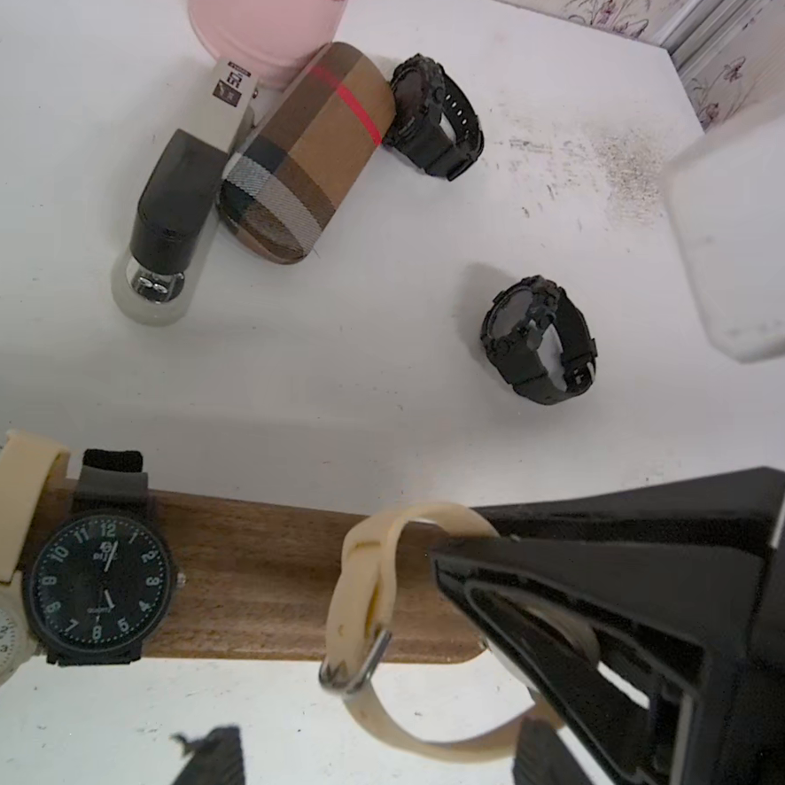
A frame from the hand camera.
**Question:** From the camera's view, is it untrue that the black-faced watch at pixel <102, 585> is not to the left of the beige silicone-strap watch at pixel <361, 607>?
**Answer:** yes

**Question:** Which sits closer to the frame's left border: the black-faced watch at pixel <102, 585> or the beige silicone-strap watch at pixel <361, 607>?
**Answer:** the black-faced watch

